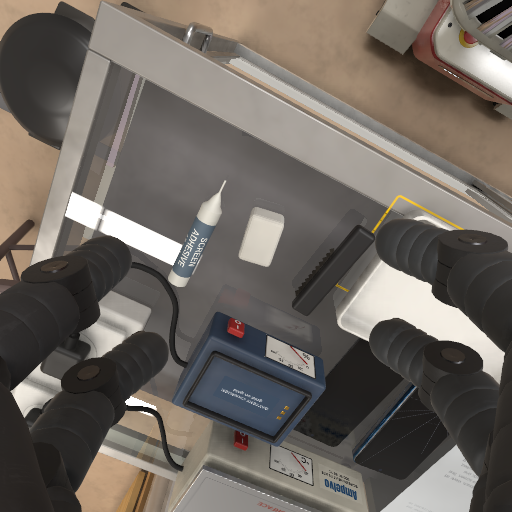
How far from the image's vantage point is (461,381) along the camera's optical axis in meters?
0.109

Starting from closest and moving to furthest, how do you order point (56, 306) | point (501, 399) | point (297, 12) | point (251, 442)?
point (501, 399)
point (56, 306)
point (251, 442)
point (297, 12)

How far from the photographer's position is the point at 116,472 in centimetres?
189.6

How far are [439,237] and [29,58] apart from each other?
0.879 metres

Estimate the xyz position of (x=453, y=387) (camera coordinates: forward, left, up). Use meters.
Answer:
(0.109, -0.053, -0.035)

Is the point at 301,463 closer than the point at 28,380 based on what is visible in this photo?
No

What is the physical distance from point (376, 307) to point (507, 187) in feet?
3.360

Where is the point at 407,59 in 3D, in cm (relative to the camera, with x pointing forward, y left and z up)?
(104.6, -39.4, 51.1)

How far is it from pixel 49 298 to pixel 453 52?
961mm

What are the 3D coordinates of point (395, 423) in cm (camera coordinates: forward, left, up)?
(45.4, -15.7, -18.9)

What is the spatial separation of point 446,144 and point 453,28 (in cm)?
38.2

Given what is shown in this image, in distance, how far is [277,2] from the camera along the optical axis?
101.2 cm

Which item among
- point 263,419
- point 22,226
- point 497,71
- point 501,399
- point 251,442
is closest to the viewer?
point 501,399

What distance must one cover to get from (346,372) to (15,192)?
1.270m

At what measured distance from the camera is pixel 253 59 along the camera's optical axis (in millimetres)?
965

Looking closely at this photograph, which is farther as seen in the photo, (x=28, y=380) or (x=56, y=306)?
(x=28, y=380)

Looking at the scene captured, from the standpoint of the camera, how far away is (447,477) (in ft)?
1.632

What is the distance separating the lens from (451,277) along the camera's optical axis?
99 millimetres

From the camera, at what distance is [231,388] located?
0.392 meters

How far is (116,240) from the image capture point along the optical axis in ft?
0.409

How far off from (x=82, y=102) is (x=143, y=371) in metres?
0.279

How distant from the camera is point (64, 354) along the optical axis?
0.368 m

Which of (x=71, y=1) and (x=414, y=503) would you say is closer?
(x=414, y=503)
